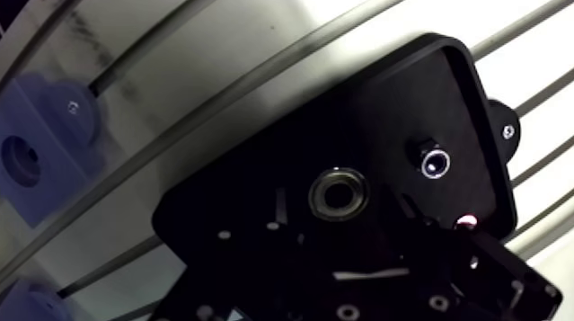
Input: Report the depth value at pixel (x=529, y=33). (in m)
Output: approximately 0.160 meters
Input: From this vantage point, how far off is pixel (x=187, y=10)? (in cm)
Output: approximately 16.1 centimeters
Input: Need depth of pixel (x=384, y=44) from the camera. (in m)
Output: approximately 0.166 meters
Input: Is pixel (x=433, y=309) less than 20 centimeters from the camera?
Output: yes
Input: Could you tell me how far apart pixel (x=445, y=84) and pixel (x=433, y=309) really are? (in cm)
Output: approximately 13.1 centimeters
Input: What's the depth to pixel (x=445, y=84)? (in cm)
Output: approximately 17.0 centimeters
